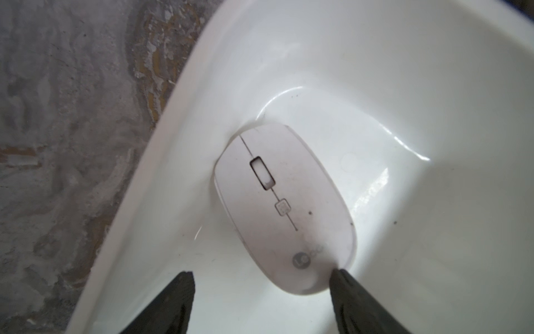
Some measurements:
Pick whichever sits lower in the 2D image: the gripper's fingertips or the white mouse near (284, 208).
the gripper's fingertips
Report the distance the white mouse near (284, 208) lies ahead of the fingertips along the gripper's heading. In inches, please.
0.5in
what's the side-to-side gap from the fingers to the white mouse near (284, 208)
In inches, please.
0.4in right
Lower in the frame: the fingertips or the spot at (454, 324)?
the spot at (454, 324)
